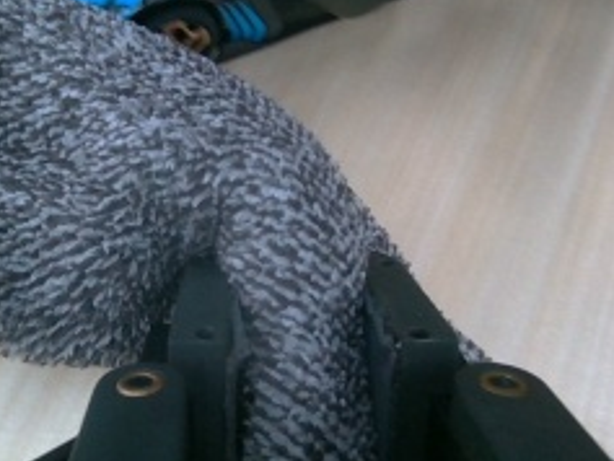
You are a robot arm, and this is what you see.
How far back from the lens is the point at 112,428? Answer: 6.0 centimeters
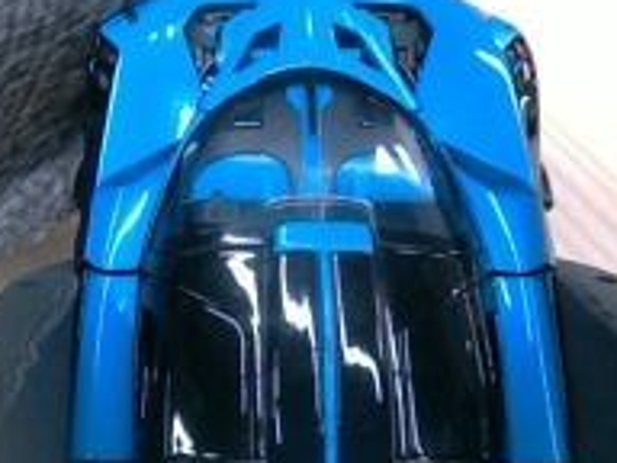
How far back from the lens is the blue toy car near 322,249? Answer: 7.9 centimeters
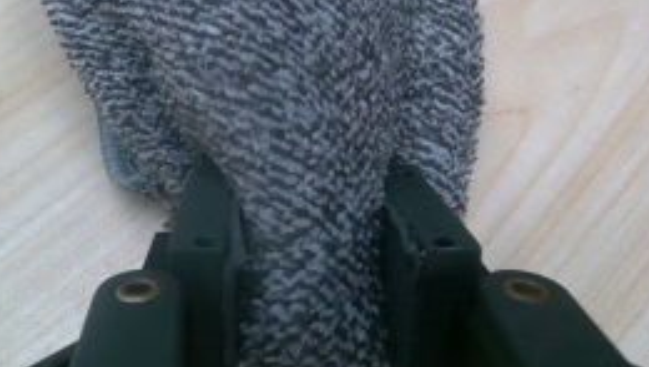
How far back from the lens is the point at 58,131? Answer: 12.3 centimeters
